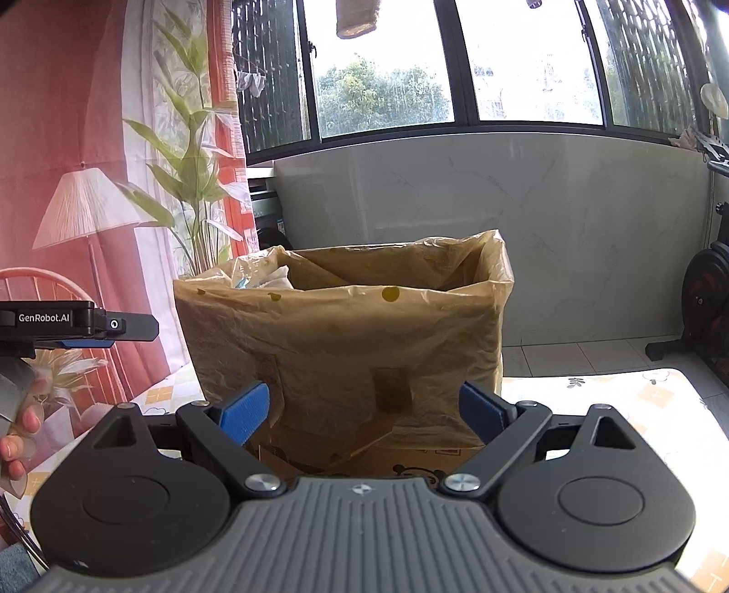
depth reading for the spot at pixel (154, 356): 60.3 centimetres.
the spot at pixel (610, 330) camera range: 136.7 centimetres.
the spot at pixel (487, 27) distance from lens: 115.9 centimetres.
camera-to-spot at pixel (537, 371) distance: 128.7 centimetres.
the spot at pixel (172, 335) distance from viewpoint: 65.4 centimetres.
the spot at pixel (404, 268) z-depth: 40.3 centimetres.
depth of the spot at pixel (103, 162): 45.3 centimetres.
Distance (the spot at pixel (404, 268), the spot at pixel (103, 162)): 57.3 centimetres.
